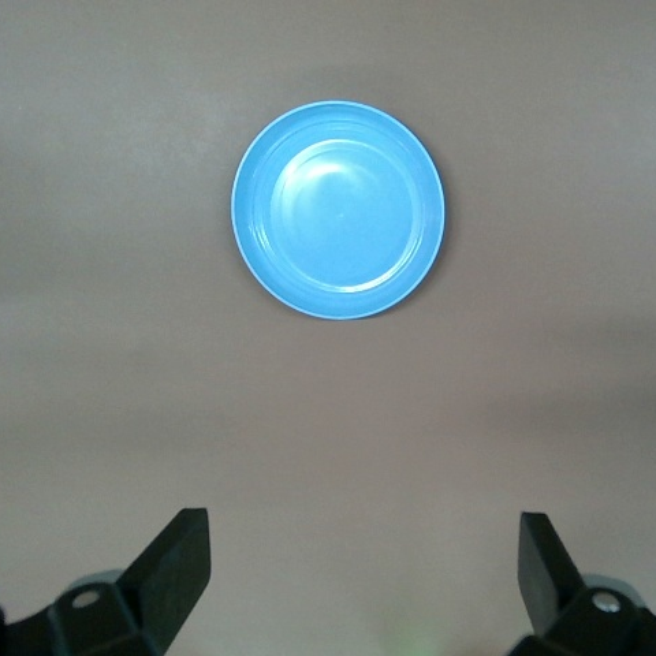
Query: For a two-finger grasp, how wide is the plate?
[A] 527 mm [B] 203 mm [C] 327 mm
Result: B
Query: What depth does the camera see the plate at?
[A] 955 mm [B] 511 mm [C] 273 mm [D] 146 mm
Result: B
